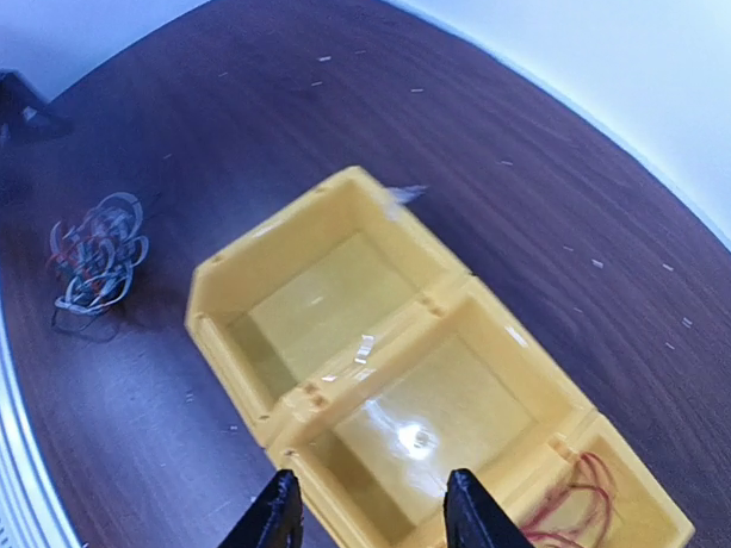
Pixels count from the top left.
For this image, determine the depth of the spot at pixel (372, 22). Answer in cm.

around 52.0 cm

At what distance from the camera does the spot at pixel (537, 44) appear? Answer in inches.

around 16.8 in

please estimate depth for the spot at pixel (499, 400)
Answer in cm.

around 28.7 cm

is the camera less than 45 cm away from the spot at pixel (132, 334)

yes

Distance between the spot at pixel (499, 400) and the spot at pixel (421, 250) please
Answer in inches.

around 5.1 in

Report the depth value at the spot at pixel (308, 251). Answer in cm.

around 32.4 cm

